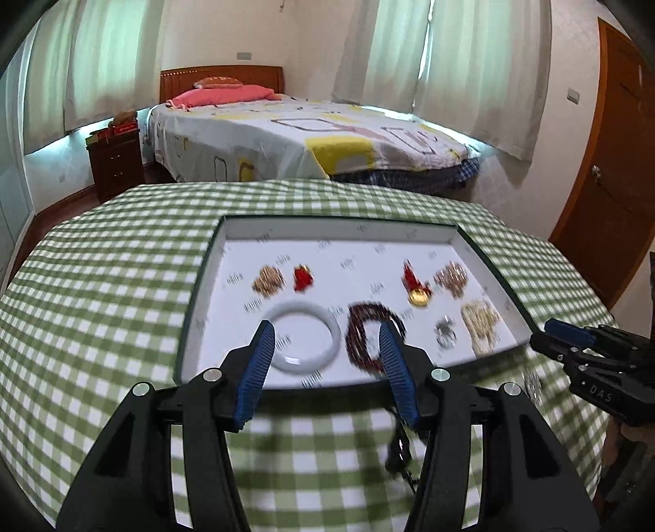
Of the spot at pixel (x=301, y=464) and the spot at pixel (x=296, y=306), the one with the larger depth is the spot at pixel (x=296, y=306).
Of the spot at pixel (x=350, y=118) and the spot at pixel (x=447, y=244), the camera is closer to the spot at pixel (x=447, y=244).
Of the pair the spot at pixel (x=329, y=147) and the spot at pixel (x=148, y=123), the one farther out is the spot at pixel (x=148, y=123).
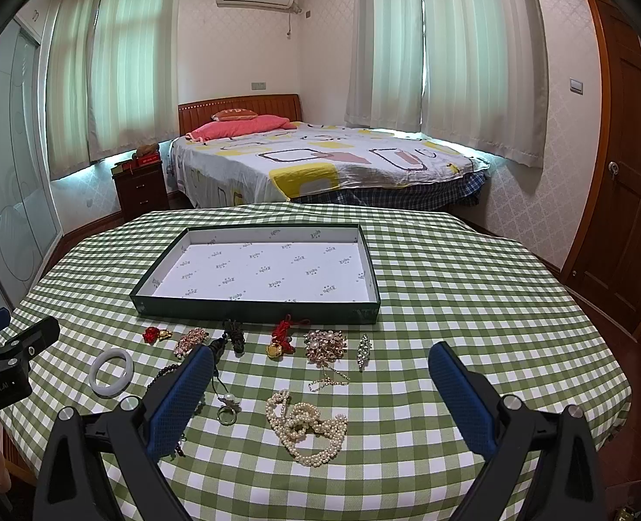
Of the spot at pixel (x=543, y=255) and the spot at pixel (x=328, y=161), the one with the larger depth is the spot at pixel (x=543, y=255).
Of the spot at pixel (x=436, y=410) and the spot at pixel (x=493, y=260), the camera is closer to the spot at pixel (x=436, y=410).
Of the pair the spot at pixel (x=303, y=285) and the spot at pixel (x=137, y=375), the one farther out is the spot at pixel (x=303, y=285).
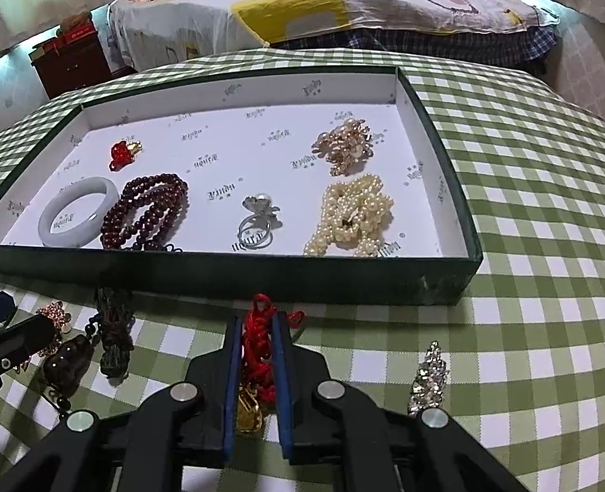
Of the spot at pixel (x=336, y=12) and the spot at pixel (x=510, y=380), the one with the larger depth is the spot at pixel (x=336, y=12).
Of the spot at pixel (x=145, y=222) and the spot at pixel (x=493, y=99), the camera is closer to the spot at pixel (x=145, y=222).
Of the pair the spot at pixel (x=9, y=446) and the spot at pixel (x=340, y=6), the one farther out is the spot at pixel (x=340, y=6).
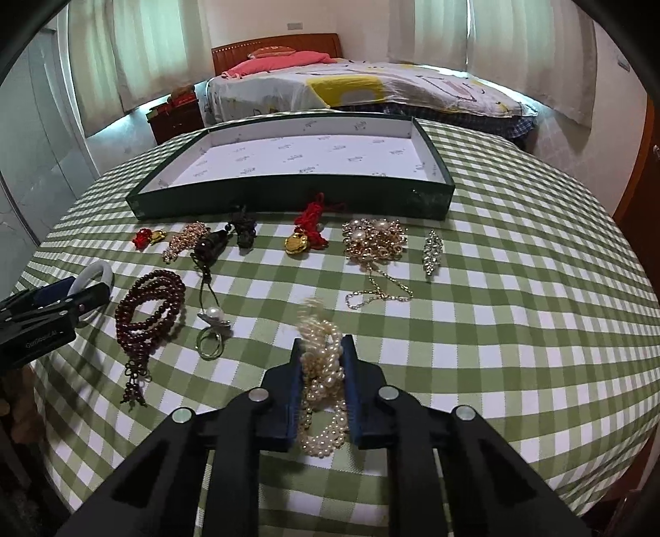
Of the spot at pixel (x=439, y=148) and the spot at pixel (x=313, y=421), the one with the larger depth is the spot at pixel (x=439, y=148).
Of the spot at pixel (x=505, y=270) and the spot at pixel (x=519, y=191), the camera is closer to the spot at pixel (x=505, y=270).
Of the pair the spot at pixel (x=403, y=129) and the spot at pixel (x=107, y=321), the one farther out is the spot at pixel (x=403, y=129).
